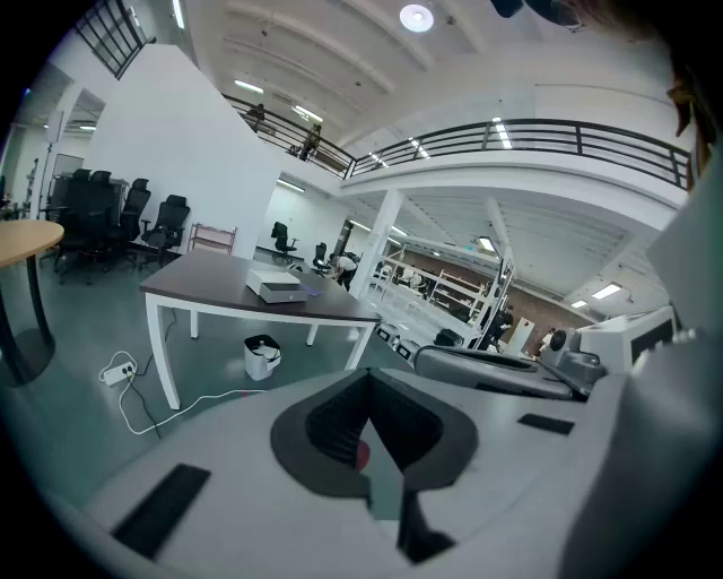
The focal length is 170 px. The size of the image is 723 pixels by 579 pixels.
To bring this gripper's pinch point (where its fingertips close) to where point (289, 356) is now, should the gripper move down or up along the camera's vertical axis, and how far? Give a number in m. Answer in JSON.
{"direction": "down", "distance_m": 0.620}

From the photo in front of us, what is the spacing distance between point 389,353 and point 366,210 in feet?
17.370

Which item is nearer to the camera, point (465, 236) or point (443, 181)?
point (443, 181)

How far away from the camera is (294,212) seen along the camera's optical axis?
17.722ft

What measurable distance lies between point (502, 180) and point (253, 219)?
3758 millimetres

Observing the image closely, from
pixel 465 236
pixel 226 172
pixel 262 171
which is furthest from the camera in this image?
pixel 465 236

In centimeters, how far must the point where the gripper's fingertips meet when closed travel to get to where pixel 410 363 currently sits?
243.2

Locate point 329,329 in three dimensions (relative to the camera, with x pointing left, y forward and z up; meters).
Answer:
(0.438, 2.219, -0.596)

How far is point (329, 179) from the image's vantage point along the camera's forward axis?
4.515m

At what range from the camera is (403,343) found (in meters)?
2.553

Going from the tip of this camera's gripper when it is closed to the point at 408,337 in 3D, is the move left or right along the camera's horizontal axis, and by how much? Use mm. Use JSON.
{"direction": "right", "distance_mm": 785}

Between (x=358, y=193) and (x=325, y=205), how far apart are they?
2.432 meters

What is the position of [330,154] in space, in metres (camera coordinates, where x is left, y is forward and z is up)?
(0.997, 4.560, 4.154)

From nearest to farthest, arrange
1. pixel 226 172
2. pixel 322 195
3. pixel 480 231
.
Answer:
pixel 226 172 < pixel 480 231 < pixel 322 195

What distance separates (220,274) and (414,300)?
222.5 centimetres

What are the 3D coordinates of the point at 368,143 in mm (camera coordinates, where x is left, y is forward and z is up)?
(-282, 5757, 5827)

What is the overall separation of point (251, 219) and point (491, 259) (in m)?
3.638

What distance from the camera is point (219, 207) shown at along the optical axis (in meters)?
2.211

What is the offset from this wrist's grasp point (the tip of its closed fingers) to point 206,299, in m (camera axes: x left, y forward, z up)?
(0.612, 0.413, 0.000)

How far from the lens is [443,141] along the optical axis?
2598 mm

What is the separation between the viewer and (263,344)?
1.215 metres

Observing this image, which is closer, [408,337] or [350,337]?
[350,337]

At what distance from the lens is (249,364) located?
1.052 m

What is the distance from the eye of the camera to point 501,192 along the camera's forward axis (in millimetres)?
1550

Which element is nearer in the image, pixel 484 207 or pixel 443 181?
pixel 443 181

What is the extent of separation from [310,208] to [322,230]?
0.929 m

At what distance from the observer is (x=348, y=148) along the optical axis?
248.54 inches
